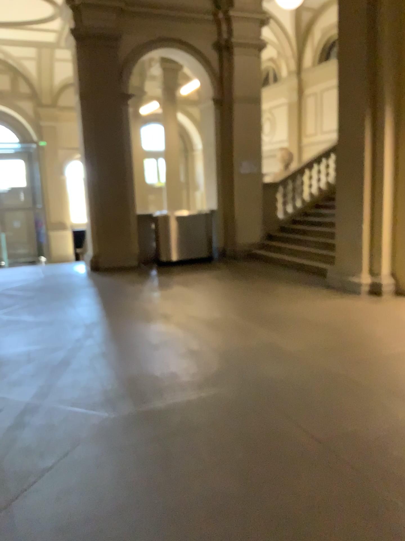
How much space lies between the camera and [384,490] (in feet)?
7.24

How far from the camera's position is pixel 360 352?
3.94 meters

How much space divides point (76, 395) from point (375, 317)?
3.20 m

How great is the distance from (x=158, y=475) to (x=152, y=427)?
50 centimetres

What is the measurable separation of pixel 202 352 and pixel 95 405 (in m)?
1.21

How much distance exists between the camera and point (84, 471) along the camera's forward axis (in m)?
2.43

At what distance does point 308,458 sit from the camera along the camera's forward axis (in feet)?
8.09

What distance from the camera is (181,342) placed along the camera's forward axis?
438 centimetres

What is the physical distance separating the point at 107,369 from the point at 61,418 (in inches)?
31.6

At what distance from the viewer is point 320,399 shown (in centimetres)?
313

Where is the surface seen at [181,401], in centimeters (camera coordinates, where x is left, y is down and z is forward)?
(15, 92, 319)

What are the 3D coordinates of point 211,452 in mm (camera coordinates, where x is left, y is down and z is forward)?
(-42, 1016, 2559)

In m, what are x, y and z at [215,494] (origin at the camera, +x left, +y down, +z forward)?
(-0.06, 1.08, 2.21)

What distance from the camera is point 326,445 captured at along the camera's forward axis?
258cm

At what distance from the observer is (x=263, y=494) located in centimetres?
219

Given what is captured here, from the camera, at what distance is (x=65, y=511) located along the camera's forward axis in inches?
84.1
